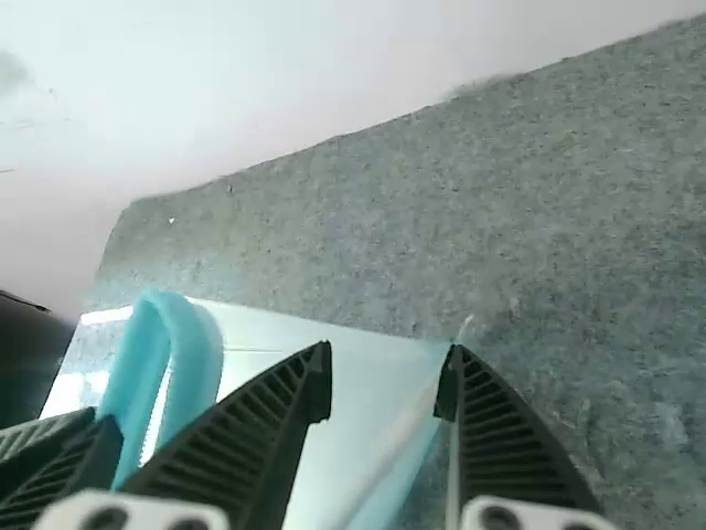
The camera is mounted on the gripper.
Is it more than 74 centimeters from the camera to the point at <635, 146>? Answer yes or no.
no
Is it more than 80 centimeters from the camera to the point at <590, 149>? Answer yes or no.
no
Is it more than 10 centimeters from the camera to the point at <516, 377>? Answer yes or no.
yes
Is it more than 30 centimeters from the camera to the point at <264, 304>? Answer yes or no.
yes
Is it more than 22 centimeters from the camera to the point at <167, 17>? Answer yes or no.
yes
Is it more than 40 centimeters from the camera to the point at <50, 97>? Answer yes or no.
yes
